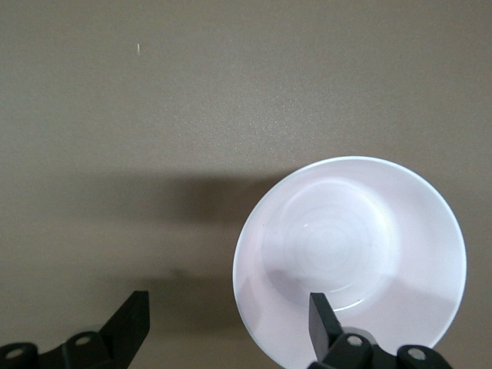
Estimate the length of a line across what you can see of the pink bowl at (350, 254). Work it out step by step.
Real size ≈ 11.9 cm
Opposite edges: (234, 262), (466, 262)
Apparent size = 466 - 234 = 232 px
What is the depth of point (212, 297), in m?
0.200
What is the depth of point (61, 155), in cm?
18.8
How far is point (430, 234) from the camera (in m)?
0.164
